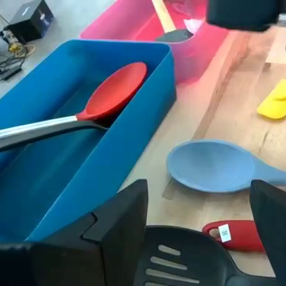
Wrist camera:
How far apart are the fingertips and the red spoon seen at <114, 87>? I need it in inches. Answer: 10.0 inches.
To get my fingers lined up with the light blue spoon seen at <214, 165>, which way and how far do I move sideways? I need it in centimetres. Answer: 2.5 centimetres to the right.
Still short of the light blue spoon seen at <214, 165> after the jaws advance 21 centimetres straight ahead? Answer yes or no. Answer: No.
